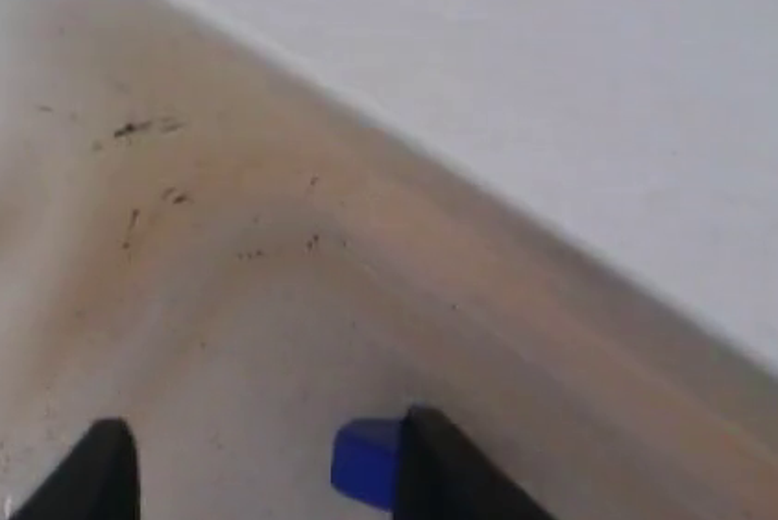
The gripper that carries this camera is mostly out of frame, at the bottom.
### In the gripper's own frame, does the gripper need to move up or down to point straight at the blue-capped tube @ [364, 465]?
Down

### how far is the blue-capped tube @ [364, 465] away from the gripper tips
About 0.114 meters

